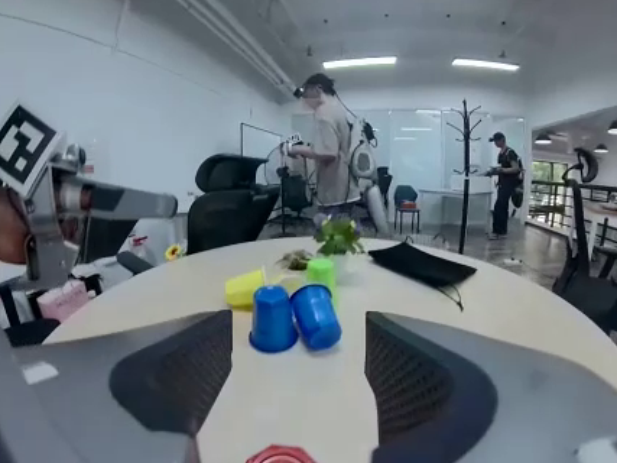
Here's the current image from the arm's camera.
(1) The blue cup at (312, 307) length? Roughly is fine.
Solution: The longest side of the blue cup at (312, 307) is approximately 10 cm.
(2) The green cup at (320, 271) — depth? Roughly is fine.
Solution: From the viewpoint of this photo, the green cup at (320, 271) is 37 cm away.
